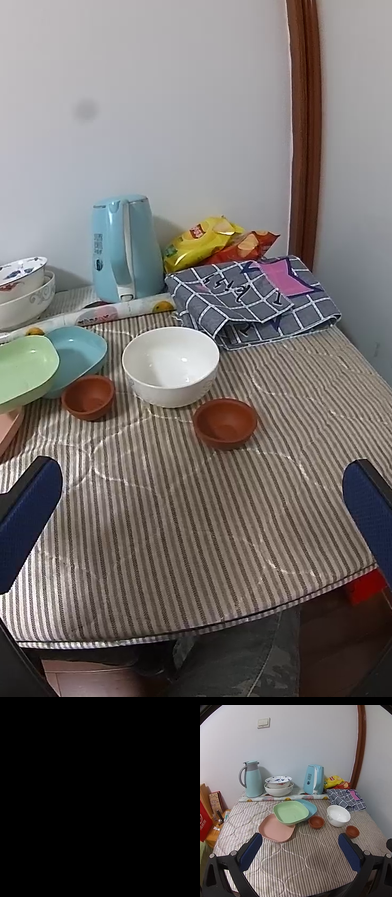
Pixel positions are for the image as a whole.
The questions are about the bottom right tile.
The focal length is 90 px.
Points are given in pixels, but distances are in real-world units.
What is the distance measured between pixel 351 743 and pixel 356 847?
86.2cm

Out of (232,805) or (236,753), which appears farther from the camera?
(232,805)

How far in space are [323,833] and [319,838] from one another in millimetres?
31

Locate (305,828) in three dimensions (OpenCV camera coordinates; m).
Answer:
(0.040, 0.120, 0.382)

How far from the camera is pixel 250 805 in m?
0.506

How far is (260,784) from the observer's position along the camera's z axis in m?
0.580

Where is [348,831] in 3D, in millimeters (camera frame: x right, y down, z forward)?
(237, 135, 348)

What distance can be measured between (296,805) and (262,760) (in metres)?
0.430

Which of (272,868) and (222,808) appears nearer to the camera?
(272,868)

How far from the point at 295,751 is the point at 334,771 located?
14.52 inches

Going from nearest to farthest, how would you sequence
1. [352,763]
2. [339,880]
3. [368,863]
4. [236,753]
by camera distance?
[368,863], [339,880], [236,753], [352,763]

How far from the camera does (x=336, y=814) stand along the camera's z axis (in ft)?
1.417

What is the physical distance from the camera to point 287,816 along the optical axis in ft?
1.317

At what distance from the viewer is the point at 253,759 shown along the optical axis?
572 mm

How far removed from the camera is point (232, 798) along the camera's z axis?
0.691 m

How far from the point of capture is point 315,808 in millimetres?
467

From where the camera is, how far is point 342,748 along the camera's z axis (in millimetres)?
598
